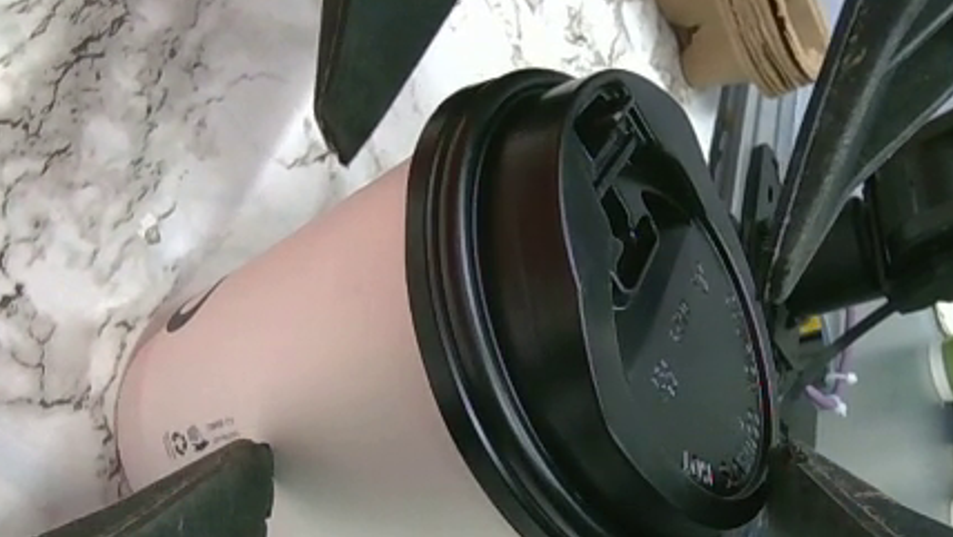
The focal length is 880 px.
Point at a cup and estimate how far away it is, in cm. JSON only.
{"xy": [497, 366], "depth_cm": 11.7}
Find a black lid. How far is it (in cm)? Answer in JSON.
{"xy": [593, 335], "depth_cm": 11.5}
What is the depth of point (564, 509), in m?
0.119
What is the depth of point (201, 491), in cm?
12.2
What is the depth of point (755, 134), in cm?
58.5
